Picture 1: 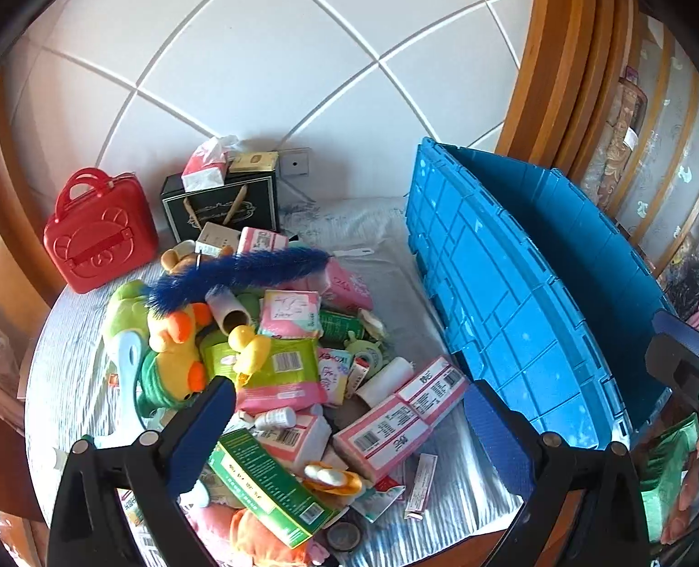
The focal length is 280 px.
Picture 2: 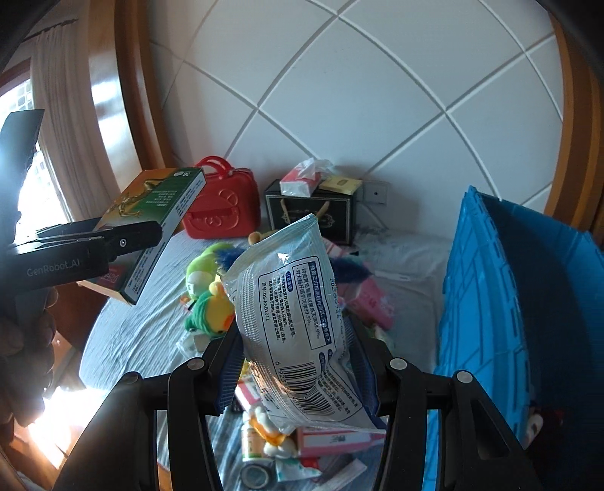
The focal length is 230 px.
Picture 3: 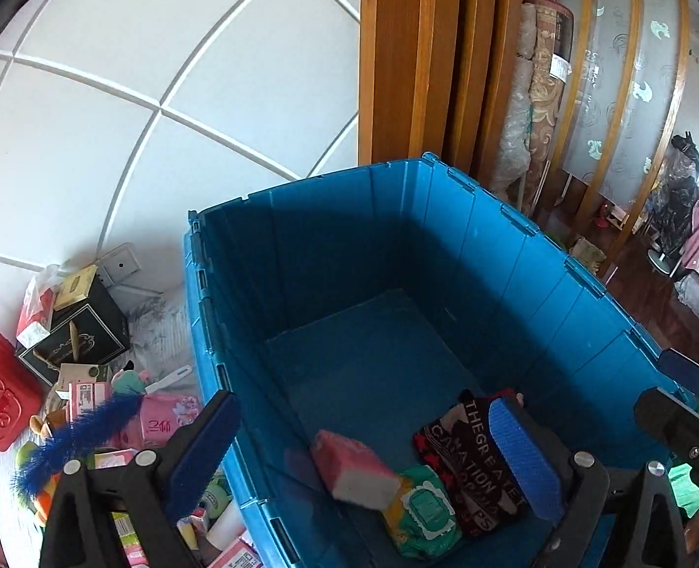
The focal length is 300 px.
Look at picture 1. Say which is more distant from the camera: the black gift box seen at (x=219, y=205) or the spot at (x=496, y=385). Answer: The black gift box seen at (x=219, y=205)
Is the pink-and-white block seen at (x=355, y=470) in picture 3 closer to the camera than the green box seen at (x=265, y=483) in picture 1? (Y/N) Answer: N
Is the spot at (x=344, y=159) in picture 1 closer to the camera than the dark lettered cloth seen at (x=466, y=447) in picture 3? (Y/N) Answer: N
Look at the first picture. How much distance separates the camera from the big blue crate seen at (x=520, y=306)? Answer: ~0.267 m
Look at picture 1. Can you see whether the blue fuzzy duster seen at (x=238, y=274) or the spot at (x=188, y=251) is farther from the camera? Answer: The spot at (x=188, y=251)
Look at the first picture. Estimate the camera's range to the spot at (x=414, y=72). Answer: ~0.587 m
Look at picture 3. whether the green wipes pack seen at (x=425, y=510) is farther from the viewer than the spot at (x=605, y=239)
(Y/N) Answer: N
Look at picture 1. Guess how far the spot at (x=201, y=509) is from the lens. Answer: ~0.243 m
